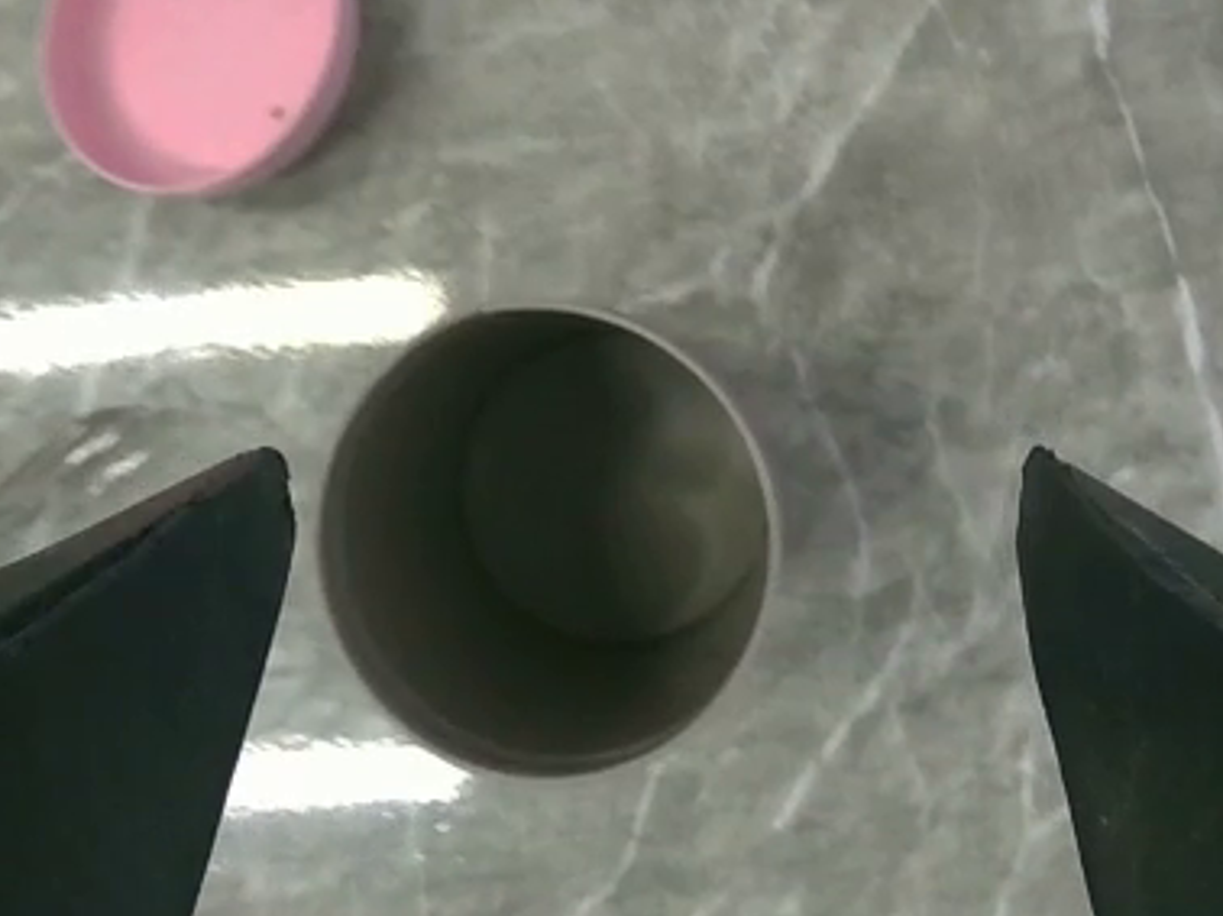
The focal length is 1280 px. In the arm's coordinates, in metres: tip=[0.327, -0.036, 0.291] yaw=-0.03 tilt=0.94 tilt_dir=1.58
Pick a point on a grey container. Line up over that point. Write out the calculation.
Grey container: at (545, 532)
Spot straight below the gripper: (733, 438)
Gap right in the image ~ -0.063 m
Gap up in the image ~ -0.031 m
Image right, in the arm's axes = (cos(yaw), sin(yaw)) = (cos(-0.03), sin(-0.03)) = (1.000, -0.030)
Image up, in the arm's axes = (-sin(yaw), cos(yaw)) = (0.030, 1.000)
Move = gap right * image right + gap up * image up = -0.063 * (1.000, -0.030) + (-0.031) * (0.030, 1.000) = (-0.064, -0.029) m
New position = tip + move = (0.327, -0.036) + (-0.064, -0.029) = (0.263, -0.065) m
Length of the move = sqrt((-0.064)**2 + (-0.029)**2) = 0.070 m
Lined up before the move (within 0.02 m)? 0.070 >= 0.02, so no
